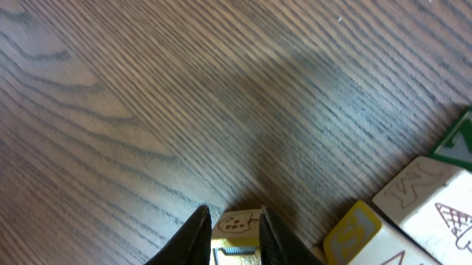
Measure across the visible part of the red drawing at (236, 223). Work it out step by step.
Physical size ≈ 1.7 cm
Endpoints: (220, 230), (252, 218)
Size in pixels = √((252 − 220)² + (230 − 218)²) = 34 px
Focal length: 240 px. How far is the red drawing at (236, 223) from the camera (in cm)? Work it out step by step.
Distance from the camera = focal length × physical size / size in pixels = 240 × 1.7 / 34 = 12.0 cm
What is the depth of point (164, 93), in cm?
13.5
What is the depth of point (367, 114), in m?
0.114
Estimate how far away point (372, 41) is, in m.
0.112
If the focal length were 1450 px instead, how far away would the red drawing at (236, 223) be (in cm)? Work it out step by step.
Distance from the camera = focal length × physical size / size in pixels = 1450 × 1.7 / 34 = 72.5 cm
